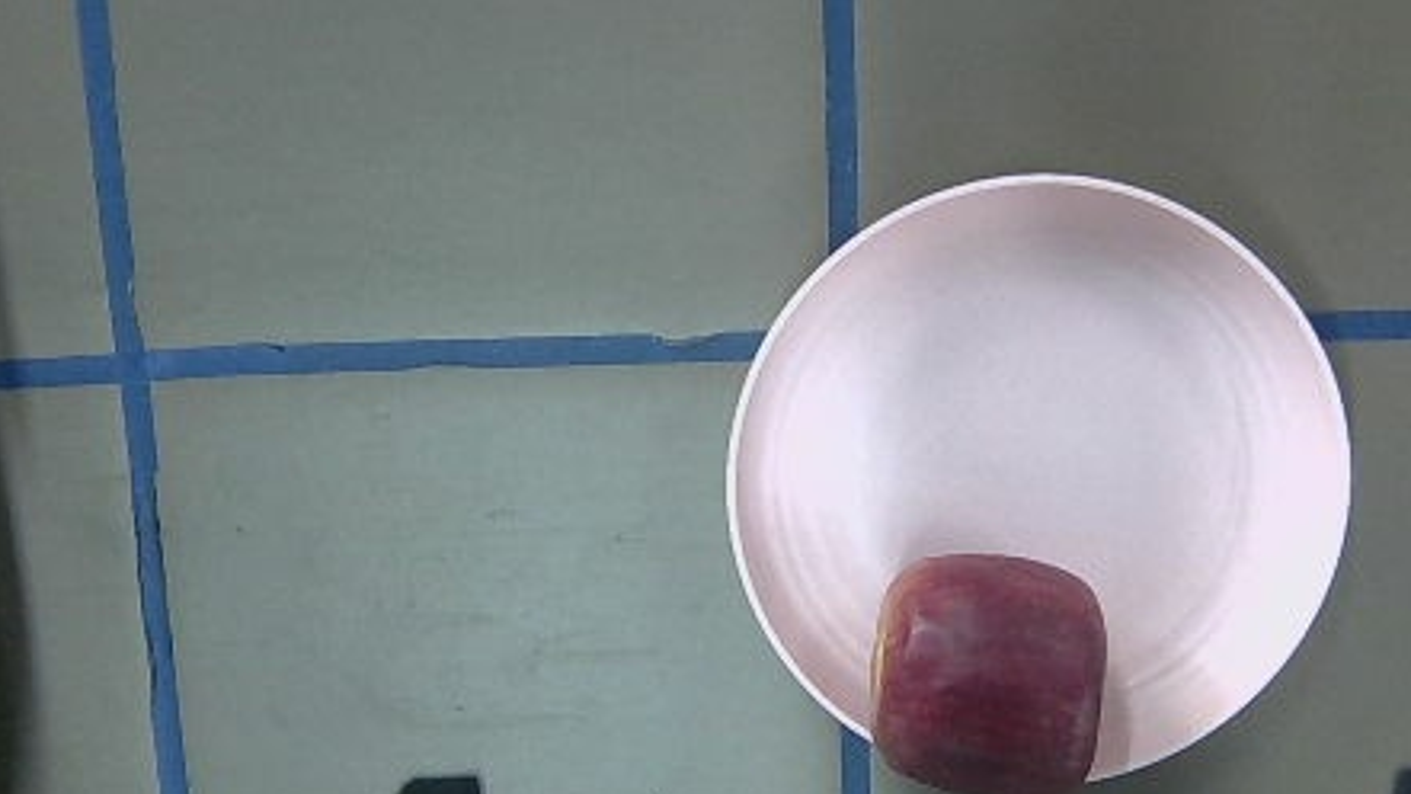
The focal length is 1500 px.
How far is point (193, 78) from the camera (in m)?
0.477
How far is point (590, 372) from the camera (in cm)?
49.3
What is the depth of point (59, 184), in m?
0.483
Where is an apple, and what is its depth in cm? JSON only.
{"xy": [987, 661], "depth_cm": 43.4}
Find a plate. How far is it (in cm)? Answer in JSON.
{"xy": [1044, 366], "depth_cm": 48.6}
